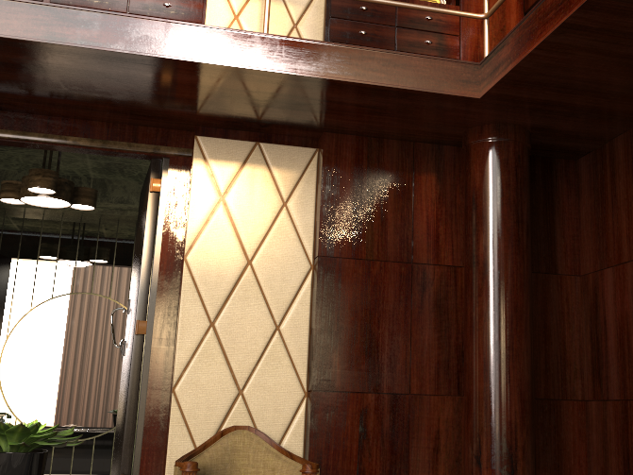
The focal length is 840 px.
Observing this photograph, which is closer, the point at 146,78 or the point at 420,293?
the point at 146,78

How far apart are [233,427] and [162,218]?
1.04 m

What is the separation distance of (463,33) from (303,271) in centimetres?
160

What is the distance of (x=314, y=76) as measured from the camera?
11.1ft

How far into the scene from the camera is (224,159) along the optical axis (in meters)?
4.00

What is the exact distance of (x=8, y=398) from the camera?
17.8ft

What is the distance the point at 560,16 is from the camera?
2799 millimetres

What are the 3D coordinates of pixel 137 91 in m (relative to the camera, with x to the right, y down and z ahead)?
(-0.77, -0.63, 3.63)

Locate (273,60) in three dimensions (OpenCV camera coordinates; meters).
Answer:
(-0.17, -0.71, 3.35)

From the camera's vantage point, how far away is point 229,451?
3.62m

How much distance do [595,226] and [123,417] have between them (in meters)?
2.44

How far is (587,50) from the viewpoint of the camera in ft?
9.77

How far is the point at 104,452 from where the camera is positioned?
5.48 meters

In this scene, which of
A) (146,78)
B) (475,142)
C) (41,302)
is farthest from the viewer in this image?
(41,302)

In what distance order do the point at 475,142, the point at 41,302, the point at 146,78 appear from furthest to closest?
the point at 41,302, the point at 475,142, the point at 146,78

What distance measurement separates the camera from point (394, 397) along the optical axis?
3854 millimetres

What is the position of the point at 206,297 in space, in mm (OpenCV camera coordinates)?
(-498, 272, 3863)

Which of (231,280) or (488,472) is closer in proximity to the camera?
(488,472)

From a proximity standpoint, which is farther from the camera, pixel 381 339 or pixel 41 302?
pixel 41 302

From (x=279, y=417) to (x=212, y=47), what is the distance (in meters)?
1.66

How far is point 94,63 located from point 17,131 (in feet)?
2.63

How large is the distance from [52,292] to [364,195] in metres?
2.58

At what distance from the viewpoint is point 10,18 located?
3.18m
